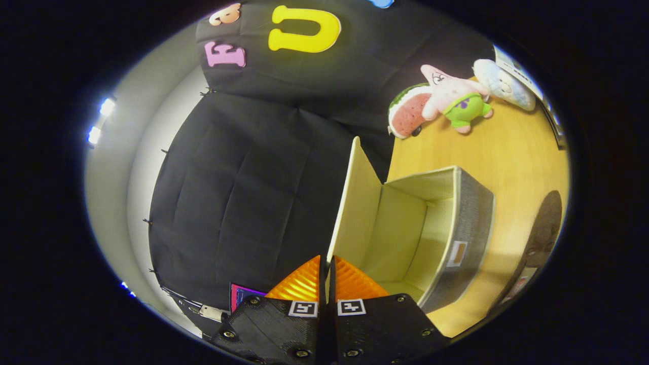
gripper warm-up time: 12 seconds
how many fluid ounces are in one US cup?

8 fluid ounces

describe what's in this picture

A fisheye view past an orange-fingered gripper shows an open fabric box and some plush toys on a wooden table, with colourful letters on a black backdrop.

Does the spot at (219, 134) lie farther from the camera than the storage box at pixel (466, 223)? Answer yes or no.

Yes

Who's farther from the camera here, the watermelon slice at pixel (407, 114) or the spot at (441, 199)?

watermelon slice at pixel (407, 114)

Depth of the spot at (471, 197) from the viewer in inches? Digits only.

6.6

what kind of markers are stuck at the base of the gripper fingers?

black and white square tags

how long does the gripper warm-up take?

The gripper warm-up takes 12 seconds.

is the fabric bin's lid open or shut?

open

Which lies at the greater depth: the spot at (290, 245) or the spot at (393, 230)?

spot at (290, 245)

